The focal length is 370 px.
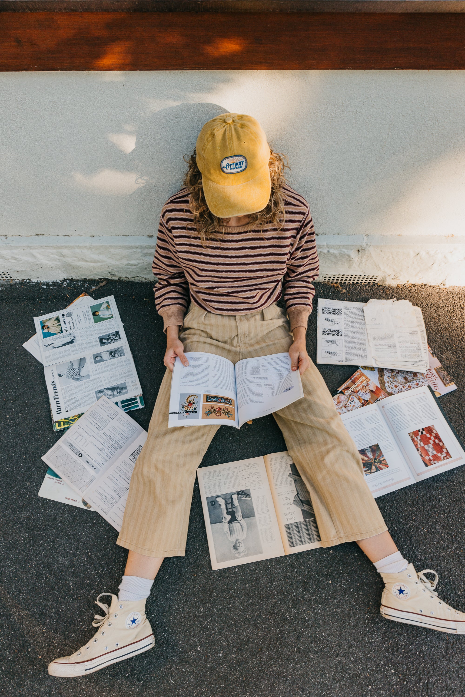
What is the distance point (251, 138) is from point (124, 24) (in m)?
0.54

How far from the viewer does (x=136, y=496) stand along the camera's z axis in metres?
1.43

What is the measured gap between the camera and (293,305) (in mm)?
1674

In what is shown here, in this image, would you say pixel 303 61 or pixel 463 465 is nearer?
pixel 303 61

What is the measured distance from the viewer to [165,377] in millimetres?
1630

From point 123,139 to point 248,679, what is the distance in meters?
2.17

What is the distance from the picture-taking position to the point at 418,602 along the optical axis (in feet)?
4.62

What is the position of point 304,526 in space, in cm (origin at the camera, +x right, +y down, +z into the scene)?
(31, 78, 162)

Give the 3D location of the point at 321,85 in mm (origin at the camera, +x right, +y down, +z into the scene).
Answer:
(316, -940, 1333)

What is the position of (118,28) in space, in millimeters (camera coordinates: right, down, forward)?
(-362, -1021, 1192)

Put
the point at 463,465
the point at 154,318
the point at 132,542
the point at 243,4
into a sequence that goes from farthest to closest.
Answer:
the point at 154,318
the point at 463,465
the point at 132,542
the point at 243,4

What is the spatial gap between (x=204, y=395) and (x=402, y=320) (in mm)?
1210

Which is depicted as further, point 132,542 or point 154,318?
point 154,318

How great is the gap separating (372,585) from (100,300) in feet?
6.24

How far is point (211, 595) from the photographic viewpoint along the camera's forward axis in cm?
154

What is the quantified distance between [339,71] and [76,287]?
1.65 meters

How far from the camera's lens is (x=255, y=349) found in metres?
1.62

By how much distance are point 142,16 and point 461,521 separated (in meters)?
2.27

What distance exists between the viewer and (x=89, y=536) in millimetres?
1629

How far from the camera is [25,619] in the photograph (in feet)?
4.94

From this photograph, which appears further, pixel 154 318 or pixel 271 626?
pixel 154 318

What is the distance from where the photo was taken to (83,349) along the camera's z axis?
6.49 ft

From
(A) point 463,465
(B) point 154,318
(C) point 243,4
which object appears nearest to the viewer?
(C) point 243,4
